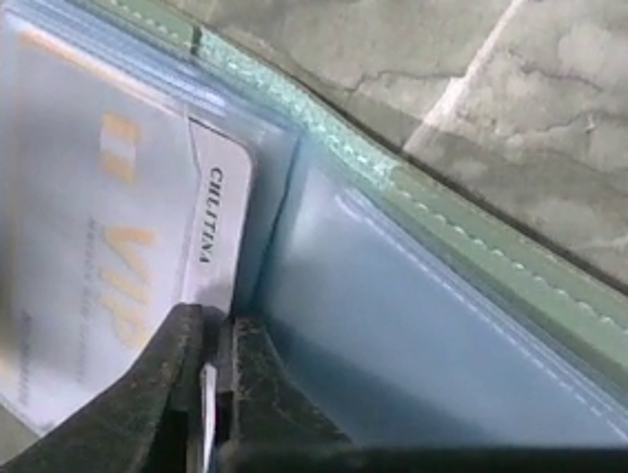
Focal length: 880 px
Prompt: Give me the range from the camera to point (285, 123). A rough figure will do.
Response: About 5 inches

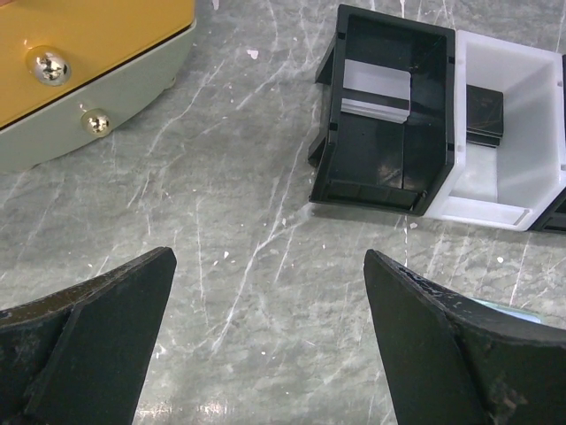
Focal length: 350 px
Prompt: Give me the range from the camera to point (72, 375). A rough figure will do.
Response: About 3 inches

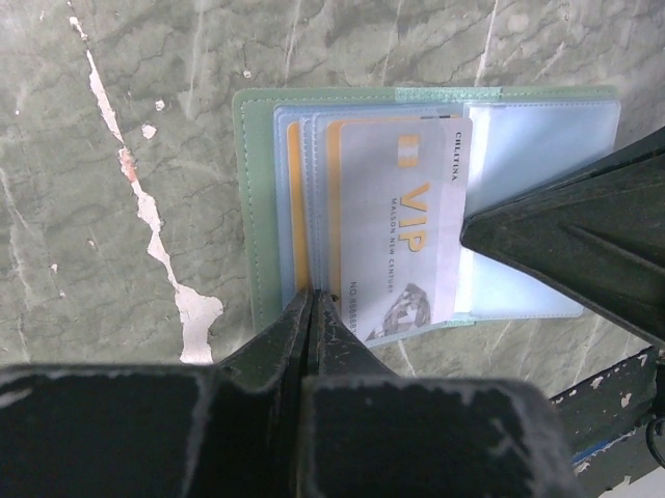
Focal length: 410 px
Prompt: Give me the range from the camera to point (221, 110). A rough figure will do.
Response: About 5 inches

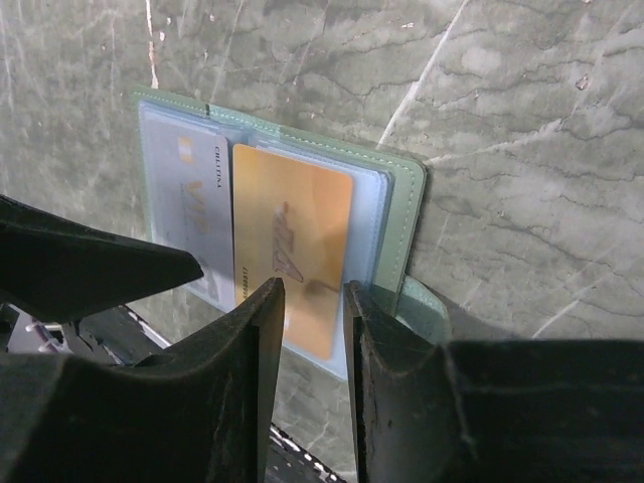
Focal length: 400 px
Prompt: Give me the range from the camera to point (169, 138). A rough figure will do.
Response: About 7 inches

